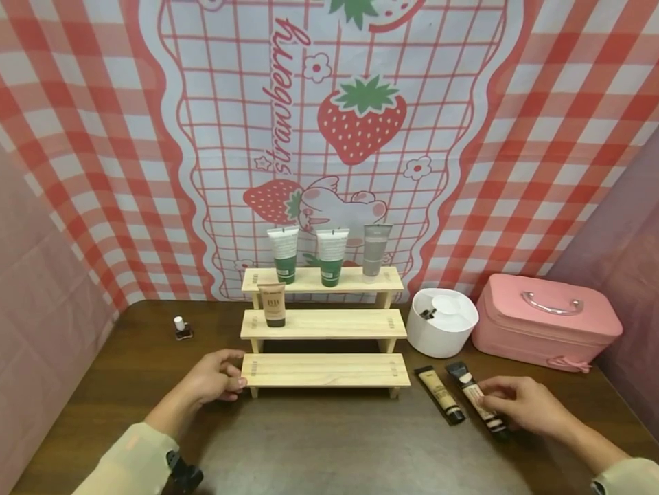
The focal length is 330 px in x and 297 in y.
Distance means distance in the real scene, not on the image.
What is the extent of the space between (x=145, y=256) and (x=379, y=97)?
0.55 metres

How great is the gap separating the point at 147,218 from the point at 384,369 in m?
0.53

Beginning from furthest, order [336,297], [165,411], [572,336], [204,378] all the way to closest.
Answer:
[336,297]
[572,336]
[204,378]
[165,411]

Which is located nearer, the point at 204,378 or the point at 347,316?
the point at 204,378

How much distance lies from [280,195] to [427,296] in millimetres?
367

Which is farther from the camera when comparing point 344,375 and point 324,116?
point 344,375

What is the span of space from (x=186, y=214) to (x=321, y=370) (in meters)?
0.40

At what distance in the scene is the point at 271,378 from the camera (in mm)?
573

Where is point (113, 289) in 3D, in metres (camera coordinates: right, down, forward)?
(-0.468, 0.102, 0.672)

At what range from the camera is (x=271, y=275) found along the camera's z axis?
629 millimetres

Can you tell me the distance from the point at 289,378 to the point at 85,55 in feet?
1.98

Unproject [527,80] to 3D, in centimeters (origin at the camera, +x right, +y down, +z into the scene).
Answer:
(27.0, -25.5, 49.0)

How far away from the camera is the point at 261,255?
2.168 ft

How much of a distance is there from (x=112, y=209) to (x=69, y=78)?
0.806ft

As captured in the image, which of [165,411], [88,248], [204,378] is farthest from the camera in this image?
[88,248]

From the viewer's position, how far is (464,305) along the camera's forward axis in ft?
2.19

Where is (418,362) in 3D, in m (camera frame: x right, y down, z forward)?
(0.172, 0.252, 0.676)

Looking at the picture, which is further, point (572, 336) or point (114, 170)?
point (572, 336)

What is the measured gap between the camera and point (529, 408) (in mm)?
510

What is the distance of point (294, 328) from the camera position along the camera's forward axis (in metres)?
0.59

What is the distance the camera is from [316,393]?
60.4 centimetres

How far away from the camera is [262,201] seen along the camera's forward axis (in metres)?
0.57

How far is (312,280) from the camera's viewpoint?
62.3 cm
